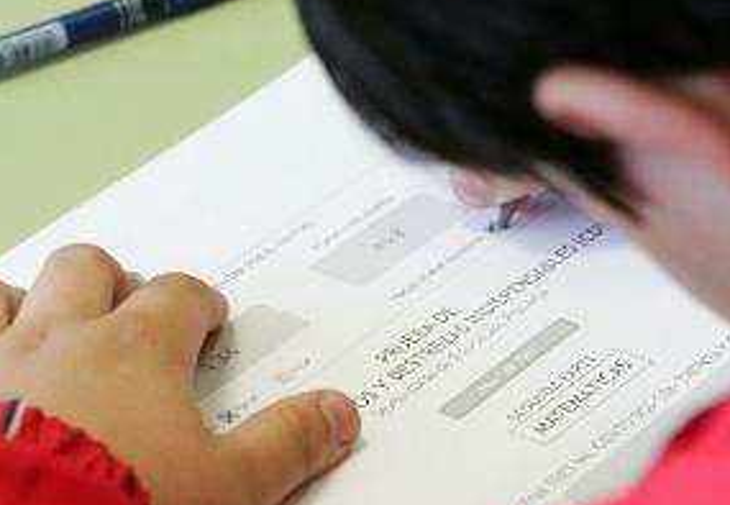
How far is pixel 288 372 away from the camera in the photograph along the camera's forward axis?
30.2 inches

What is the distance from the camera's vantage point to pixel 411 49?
21.7 inches

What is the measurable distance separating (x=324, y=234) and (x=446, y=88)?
0.95 ft

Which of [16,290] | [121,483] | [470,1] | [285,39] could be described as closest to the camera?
[470,1]

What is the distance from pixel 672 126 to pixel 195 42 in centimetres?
52

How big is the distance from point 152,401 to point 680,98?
29 cm

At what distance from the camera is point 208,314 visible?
788 millimetres

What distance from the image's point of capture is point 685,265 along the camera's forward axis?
0.59m

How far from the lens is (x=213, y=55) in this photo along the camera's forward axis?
0.99 metres

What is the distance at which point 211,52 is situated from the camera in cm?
99

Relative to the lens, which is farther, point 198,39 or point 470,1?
point 198,39

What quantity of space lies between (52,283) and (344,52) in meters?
0.26

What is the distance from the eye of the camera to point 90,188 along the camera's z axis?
899 mm

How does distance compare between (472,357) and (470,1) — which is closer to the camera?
(470,1)

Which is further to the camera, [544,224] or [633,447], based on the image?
[544,224]

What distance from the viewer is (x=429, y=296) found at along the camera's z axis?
0.80 metres

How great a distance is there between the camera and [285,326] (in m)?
0.79

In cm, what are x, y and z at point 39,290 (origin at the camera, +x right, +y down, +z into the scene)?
(-13, 2, 80)

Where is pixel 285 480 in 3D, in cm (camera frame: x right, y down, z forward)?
(-3, 8, 69)

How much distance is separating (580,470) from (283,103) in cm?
31

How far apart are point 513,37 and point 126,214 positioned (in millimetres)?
380

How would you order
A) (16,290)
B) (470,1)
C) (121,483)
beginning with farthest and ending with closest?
(16,290) → (121,483) → (470,1)

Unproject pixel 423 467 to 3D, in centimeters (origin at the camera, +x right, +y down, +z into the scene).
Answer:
(2, 7, 70)
